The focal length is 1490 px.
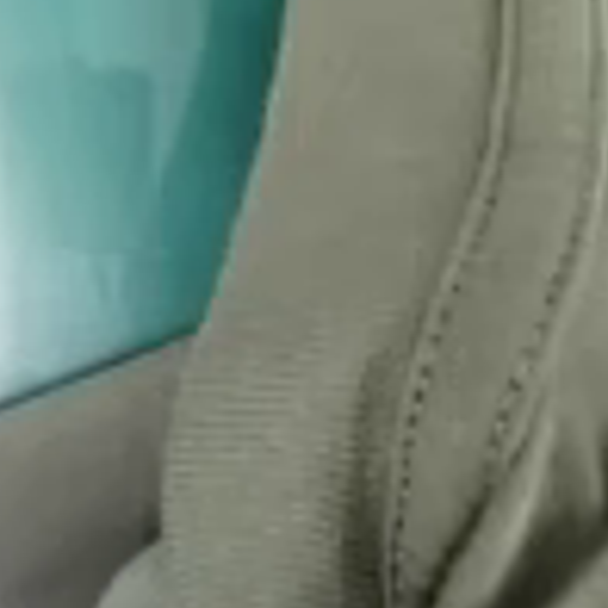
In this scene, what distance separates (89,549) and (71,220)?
51 mm

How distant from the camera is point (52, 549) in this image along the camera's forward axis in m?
0.23

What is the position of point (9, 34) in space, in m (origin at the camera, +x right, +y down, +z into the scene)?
(-0.042, -0.039, 0.226)

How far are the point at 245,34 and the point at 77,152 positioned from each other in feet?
0.10

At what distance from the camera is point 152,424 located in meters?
0.23

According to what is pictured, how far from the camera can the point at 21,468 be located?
0.761ft

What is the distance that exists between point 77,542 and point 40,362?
2.9 centimetres

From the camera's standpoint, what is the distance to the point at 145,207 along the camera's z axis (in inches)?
9.08

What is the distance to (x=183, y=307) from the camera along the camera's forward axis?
9.15 inches

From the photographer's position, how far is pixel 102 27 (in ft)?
0.74

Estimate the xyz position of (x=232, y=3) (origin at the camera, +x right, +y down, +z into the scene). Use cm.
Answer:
(-1.0, -4.4, 22.9)

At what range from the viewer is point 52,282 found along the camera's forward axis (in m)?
0.23

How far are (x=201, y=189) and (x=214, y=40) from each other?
0.02 meters

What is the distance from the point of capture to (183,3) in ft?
0.75

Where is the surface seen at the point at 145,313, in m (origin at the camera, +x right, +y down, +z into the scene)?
(-0.024, 0.002, 0.232)

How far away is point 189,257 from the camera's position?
23.2cm
